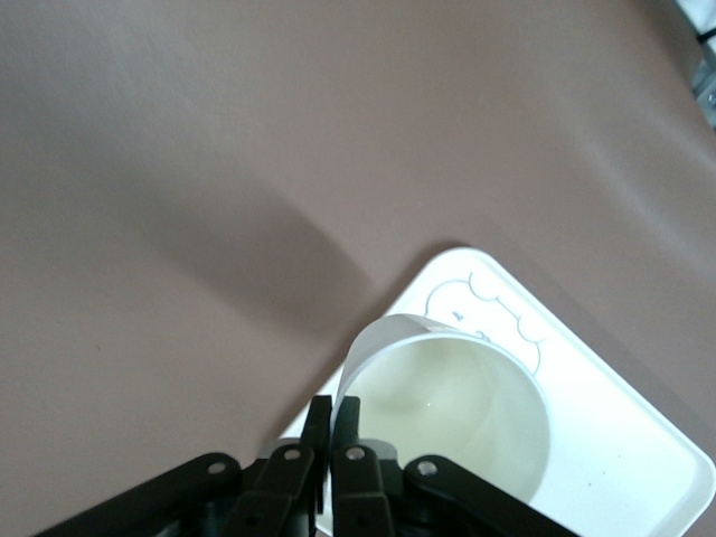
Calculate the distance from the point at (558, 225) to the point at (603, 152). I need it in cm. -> 6.0 centimeters
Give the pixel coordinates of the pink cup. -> not found
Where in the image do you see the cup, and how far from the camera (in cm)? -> (459, 414), 20.0 centimeters
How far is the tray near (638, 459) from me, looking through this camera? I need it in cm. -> 34.1 centimeters
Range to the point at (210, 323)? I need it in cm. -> 28.4 centimeters
